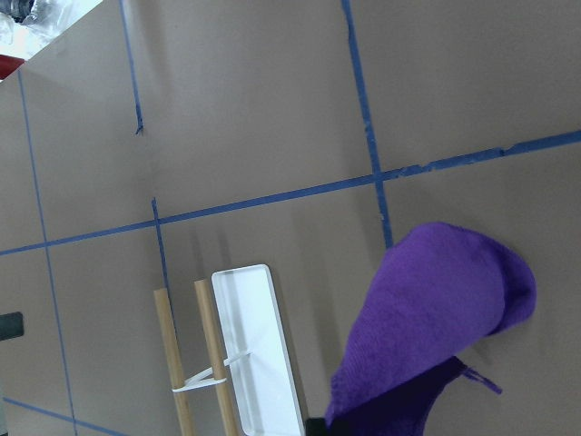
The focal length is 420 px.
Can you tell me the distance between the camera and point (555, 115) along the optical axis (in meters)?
0.369

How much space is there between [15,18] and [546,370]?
1282mm

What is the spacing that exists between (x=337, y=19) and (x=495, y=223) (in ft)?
0.936

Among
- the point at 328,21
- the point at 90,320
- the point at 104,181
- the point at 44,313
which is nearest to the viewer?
the point at 328,21

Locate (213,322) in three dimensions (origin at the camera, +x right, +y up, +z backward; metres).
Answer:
(-0.095, -0.129, -0.510)

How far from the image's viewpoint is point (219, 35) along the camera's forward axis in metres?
0.590

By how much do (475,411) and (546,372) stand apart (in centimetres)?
8.3

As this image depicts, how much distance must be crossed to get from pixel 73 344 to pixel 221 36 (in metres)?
0.727

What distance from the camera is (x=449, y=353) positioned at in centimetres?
29.1

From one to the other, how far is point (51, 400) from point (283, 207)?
85.1cm

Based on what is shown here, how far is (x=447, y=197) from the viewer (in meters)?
0.430

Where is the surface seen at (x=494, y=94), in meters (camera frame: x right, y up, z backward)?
(0.191, 0.115, -0.396)

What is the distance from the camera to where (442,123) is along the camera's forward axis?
426mm

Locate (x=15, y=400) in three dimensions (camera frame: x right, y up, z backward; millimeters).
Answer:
(-743, -495, -1124)

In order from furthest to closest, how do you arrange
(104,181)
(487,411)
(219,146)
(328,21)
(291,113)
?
1. (104,181)
2. (219,146)
3. (291,113)
4. (328,21)
5. (487,411)

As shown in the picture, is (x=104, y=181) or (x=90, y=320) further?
(x=90, y=320)

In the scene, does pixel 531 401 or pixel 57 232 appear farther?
pixel 57 232

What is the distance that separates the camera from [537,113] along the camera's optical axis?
37.7cm

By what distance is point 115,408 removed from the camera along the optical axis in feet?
2.743

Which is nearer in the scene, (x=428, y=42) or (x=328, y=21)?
(x=428, y=42)

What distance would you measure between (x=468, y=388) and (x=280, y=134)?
0.362 metres

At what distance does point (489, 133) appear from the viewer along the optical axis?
0.402 meters

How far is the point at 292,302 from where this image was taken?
1.824 ft
